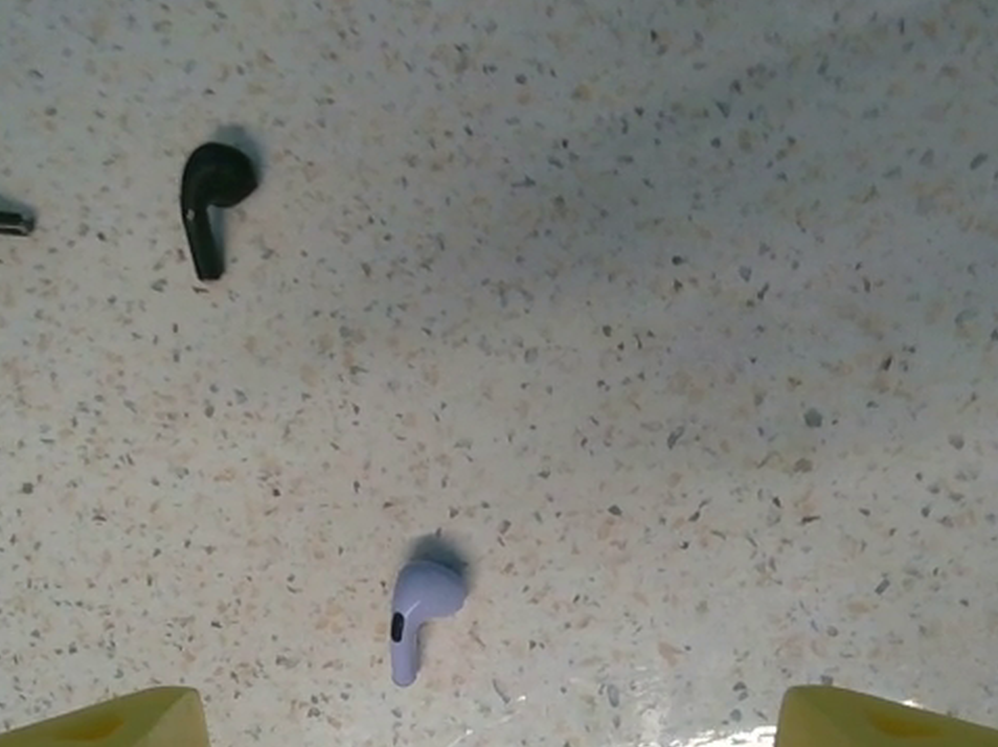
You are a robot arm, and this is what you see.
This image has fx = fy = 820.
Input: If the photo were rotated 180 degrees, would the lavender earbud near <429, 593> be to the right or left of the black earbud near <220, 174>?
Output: Left
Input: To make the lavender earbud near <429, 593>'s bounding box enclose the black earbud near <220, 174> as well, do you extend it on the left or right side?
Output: Left
